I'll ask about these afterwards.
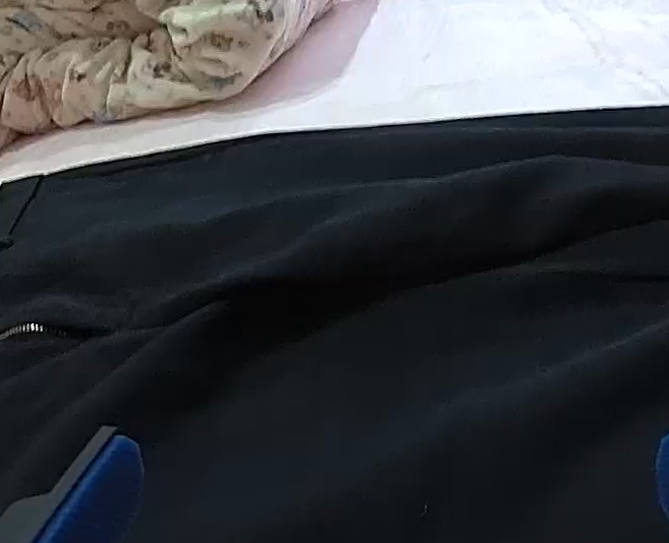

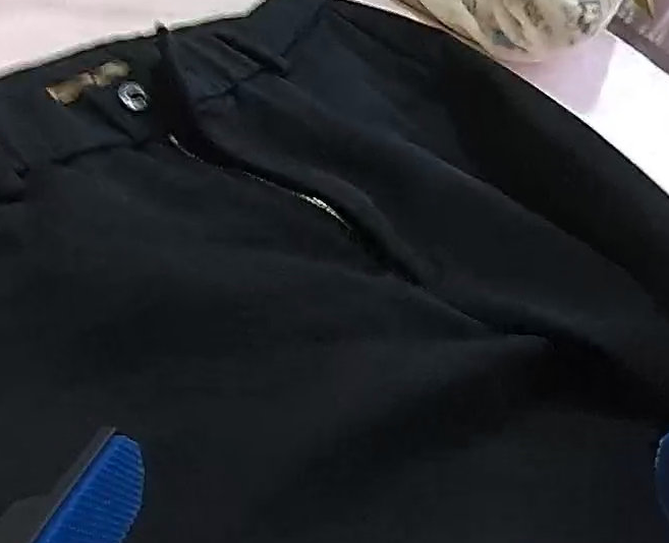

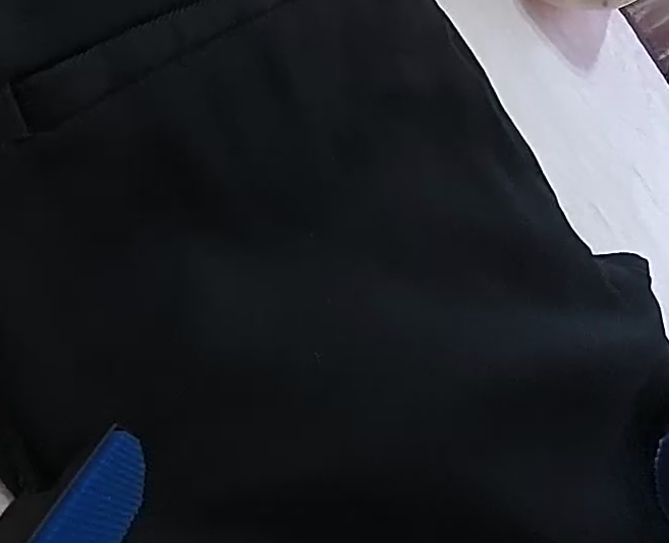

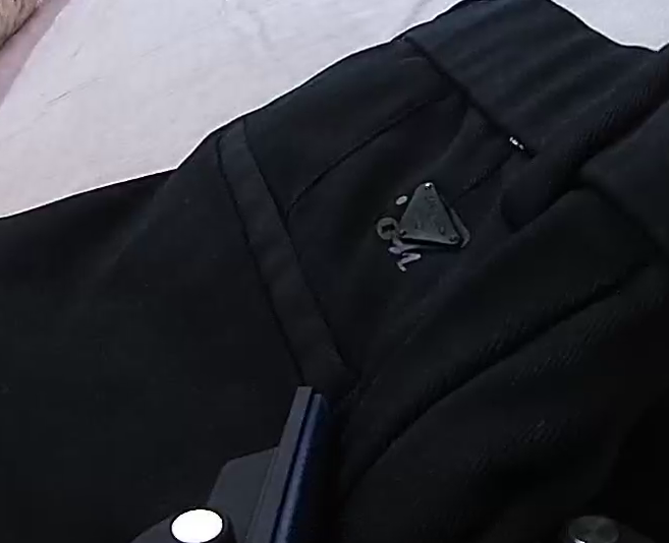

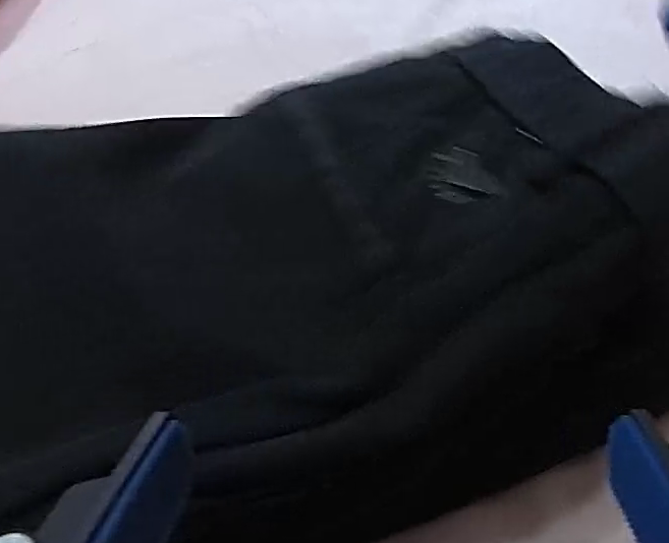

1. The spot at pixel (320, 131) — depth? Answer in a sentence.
It's about 25 cm away.
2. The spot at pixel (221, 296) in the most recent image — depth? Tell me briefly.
Depth: 21 cm.
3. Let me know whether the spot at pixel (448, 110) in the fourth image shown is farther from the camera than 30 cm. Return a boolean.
False
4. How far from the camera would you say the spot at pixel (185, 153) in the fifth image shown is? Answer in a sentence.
The camera is 26 cm from the spot at pixel (185, 153) in the fifth image shown.
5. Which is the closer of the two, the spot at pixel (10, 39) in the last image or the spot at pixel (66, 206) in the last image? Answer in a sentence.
The spot at pixel (66, 206) in the last image is in front.
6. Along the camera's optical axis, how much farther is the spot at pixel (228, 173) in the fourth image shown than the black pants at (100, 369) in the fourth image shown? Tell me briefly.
Approximately 3 cm.
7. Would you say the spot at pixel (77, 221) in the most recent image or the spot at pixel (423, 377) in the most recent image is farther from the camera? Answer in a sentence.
It's the spot at pixel (77, 221) in the most recent image.
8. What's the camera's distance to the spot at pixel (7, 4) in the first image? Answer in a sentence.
Its depth is about 66 cm.
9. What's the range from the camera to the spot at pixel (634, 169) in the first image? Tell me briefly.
Depth: 27 cm.
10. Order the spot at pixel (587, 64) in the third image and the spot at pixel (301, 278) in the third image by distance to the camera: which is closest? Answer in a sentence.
Pretty sure it's the spot at pixel (301, 278) in the third image.
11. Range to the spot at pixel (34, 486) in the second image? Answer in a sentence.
I'd estimate 14 cm.
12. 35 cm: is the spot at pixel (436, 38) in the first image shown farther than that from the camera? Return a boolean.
True
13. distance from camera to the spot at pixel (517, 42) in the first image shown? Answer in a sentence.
I'd estimate 66 cm.
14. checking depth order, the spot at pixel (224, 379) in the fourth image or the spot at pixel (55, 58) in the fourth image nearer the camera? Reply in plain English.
The spot at pixel (224, 379) in the fourth image, it seems.
